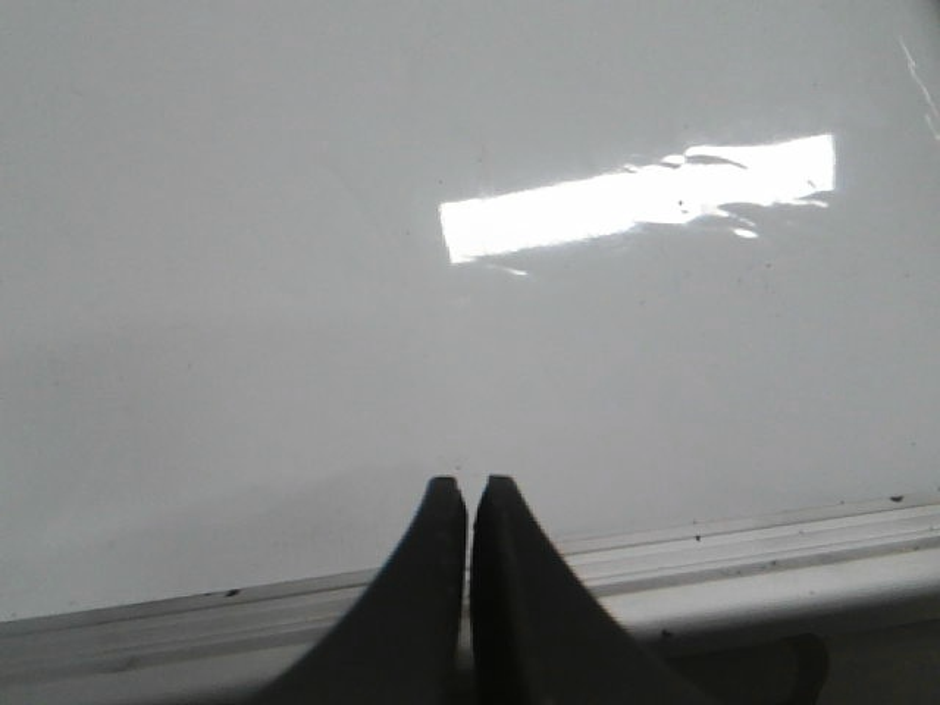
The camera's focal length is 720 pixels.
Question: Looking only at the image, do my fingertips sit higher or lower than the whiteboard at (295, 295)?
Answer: The fingertips are lower in the image.

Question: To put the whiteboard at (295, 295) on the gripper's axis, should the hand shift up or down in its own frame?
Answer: Move up.

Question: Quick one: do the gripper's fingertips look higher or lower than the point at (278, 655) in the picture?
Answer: The gripper's fingertips are higher in the picture.

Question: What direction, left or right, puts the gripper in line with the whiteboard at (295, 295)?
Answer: Left, no doubt.

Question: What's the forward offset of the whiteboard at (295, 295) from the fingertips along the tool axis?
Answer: 5.8cm.

